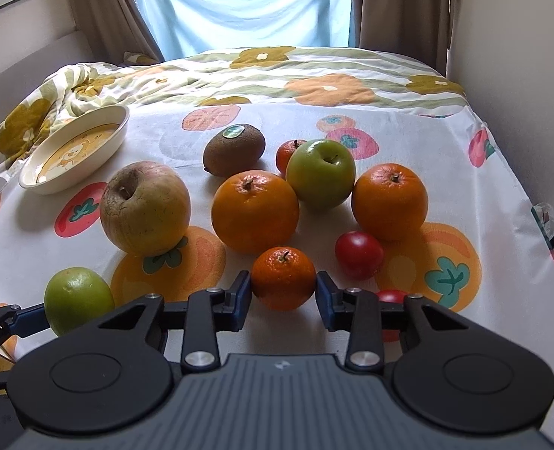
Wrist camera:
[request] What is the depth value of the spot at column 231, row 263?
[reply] Around 19.6 cm.
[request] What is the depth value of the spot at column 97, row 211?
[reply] Around 24.7 cm.
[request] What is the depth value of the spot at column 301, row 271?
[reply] Around 12.9 cm.
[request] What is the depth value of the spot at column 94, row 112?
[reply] Around 36.5 cm.
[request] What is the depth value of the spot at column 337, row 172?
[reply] Around 18.6 cm.
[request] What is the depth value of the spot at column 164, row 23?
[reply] Around 128.4 cm.
